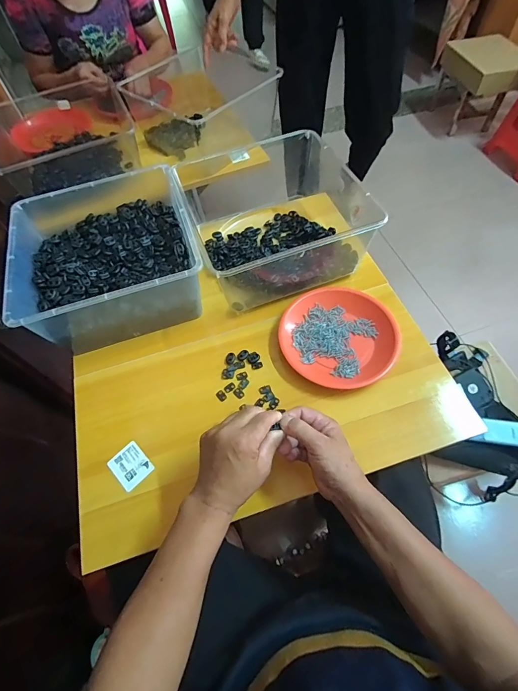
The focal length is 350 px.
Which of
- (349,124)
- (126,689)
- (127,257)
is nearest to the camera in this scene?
(126,689)

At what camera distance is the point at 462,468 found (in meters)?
0.74

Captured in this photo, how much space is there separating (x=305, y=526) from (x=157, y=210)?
845 millimetres

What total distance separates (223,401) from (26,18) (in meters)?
1.36

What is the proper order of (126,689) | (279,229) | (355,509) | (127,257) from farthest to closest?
(279,229), (127,257), (355,509), (126,689)

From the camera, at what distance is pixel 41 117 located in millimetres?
1015

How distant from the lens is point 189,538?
1.200 ft

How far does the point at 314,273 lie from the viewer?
623 millimetres

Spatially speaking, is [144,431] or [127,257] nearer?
[144,431]

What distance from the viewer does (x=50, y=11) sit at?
3.418ft

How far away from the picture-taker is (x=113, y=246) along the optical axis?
2.151ft

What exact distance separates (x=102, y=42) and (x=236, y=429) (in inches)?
54.23

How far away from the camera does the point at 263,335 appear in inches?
24.41

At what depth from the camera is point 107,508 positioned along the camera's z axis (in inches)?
19.24

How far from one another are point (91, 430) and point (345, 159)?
1.14 m

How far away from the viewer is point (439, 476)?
2.414 ft

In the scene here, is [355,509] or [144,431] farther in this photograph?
[144,431]

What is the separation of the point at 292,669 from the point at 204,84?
1347mm

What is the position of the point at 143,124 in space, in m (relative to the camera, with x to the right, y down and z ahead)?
(-0.324, -0.617, 0.960)

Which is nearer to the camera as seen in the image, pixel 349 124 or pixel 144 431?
pixel 144 431

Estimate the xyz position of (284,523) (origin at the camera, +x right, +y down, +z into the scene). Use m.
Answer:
(0.066, 0.470, 0.925)

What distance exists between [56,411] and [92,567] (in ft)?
1.40

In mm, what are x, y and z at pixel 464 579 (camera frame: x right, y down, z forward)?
(218, 249, 376)
